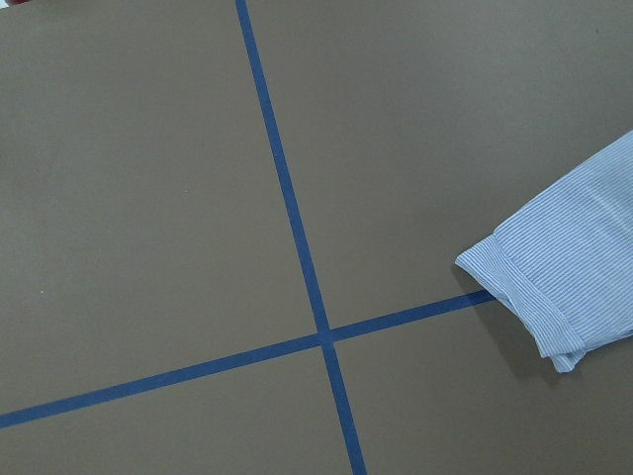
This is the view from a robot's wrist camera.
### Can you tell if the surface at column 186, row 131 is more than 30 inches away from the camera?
No

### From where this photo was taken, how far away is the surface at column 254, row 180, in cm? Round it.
In this image, the depth of the surface at column 254, row 180 is roughly 40 centimeters.

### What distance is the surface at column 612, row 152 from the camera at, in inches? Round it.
The surface at column 612, row 152 lies at roughly 16 inches from the camera.

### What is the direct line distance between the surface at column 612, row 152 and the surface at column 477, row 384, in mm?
The direct distance between the surface at column 612, row 152 and the surface at column 477, row 384 works out to 232 millimeters.

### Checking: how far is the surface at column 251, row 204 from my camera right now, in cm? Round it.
In this image, the depth of the surface at column 251, row 204 is roughly 40 centimeters.

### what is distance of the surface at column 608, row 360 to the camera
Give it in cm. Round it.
The distance between the lens and the surface at column 608, row 360 is 35 centimeters.

